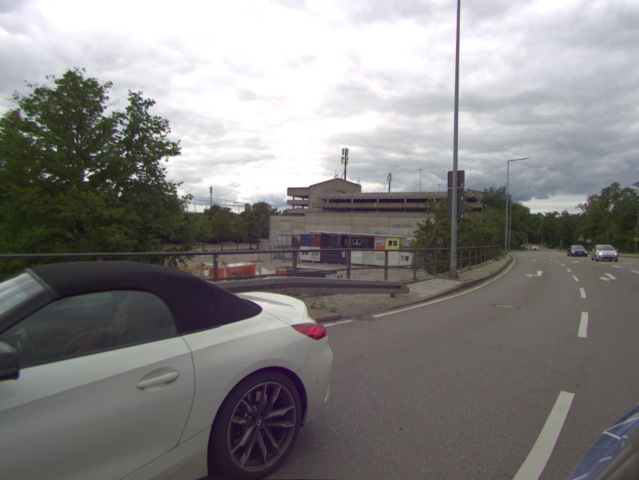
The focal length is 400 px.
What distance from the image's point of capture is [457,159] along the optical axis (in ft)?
48.0

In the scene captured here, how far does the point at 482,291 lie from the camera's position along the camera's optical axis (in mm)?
12292

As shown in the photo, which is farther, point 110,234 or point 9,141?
point 9,141

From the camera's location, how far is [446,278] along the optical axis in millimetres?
14356

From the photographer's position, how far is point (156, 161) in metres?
19.2

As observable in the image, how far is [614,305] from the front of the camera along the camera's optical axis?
9.97 metres

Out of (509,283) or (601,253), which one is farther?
(601,253)

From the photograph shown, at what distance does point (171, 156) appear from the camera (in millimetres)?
17744

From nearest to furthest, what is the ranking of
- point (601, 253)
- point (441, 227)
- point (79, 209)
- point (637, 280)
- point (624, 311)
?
point (624, 311) → point (79, 209) → point (637, 280) → point (441, 227) → point (601, 253)

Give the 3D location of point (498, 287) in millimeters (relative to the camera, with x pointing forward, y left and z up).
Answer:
(13602, -5945, -1516)

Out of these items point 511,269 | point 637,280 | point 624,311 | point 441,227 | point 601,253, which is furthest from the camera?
point 601,253

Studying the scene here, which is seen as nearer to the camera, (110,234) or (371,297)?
(371,297)

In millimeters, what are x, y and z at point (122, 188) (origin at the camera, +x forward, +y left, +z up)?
(18019, 9186, 2311)

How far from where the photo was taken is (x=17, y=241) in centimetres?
1275

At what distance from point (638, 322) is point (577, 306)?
1872mm

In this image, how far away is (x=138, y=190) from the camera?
17.3m

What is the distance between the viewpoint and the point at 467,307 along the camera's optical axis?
30.0 ft

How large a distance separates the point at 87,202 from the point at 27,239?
232 cm

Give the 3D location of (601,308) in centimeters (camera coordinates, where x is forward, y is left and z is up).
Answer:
(945, -643, -150)

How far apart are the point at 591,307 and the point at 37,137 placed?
19996 mm

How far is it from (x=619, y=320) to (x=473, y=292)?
4255 mm

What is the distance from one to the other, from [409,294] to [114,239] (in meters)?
9.95

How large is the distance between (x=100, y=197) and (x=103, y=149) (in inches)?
86.2
